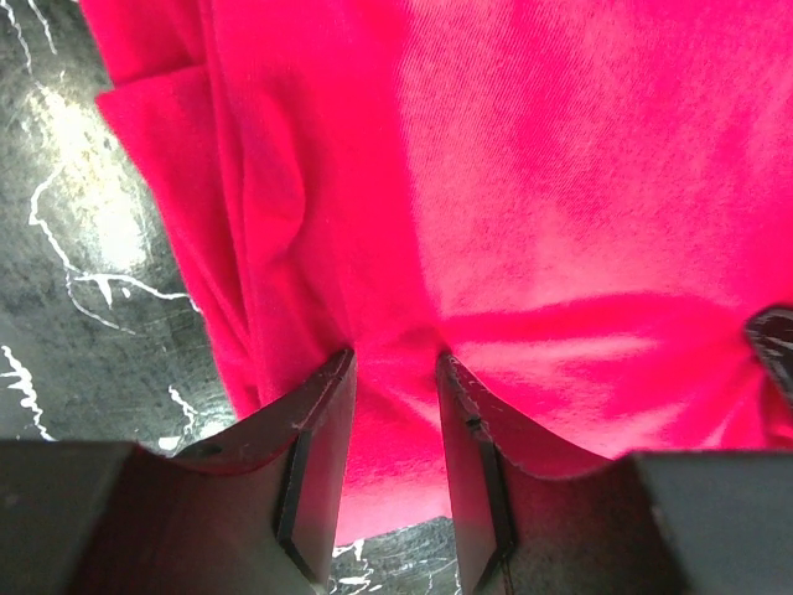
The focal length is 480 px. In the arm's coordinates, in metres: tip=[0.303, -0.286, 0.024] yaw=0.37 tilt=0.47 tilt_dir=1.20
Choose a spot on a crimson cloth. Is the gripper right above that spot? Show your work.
Crimson cloth: pixel (543, 186)
Going straight down, the gripper lands at: (392, 364)
Gap right in the image ~ 0.037 m
Gap up in the image ~ 0.056 m
Image right, in the arm's axes = (cos(yaw), sin(yaw)) = (cos(0.37), sin(0.37)) = (0.932, 0.362)
Image up, in the arm's axes = (-sin(yaw), cos(yaw)) = (-0.362, 0.932)
Move = gap right * image right + gap up * image up = 0.037 * (0.932, 0.362) + 0.056 * (-0.362, 0.932) = (0.014, 0.066) m
Goal = tip + move = (0.303, -0.286) + (0.014, 0.066) = (0.317, -0.220) m
Distance to move = sqrt(0.014**2 + 0.066**2) = 0.067 m
Lined up (within 0.02 m)? 0.067 >= 0.02, so no
